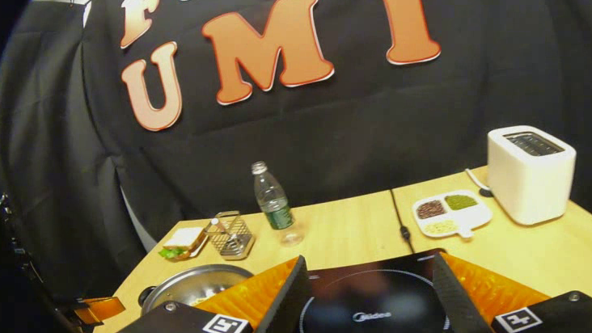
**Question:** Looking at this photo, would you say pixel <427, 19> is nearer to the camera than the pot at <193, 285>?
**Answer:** no

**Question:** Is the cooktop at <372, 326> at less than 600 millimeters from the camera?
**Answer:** yes

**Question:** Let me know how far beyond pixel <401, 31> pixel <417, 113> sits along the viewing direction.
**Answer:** about 98 millimeters

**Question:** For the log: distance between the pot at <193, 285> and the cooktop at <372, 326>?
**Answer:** about 382 millimeters

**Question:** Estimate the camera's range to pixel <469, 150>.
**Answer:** about 729 millimeters

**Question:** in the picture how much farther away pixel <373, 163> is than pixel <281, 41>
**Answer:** about 120 millimeters

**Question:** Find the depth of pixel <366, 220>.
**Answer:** about 623 millimeters

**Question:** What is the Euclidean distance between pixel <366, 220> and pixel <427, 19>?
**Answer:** about 692 millimeters

